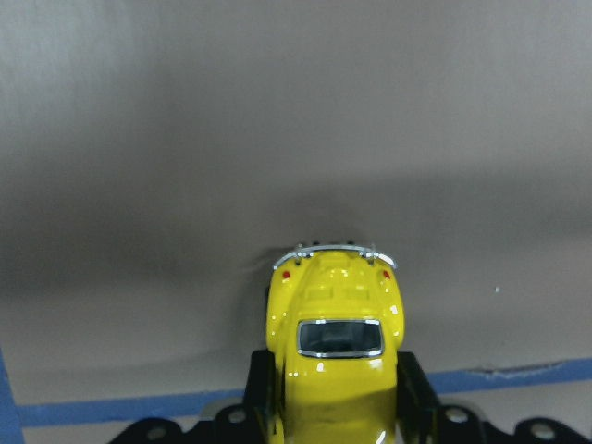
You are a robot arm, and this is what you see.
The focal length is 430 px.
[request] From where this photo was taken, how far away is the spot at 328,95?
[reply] 14.5cm
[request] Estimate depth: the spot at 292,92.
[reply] 14.5cm
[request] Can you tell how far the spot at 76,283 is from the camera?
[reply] 15.6cm
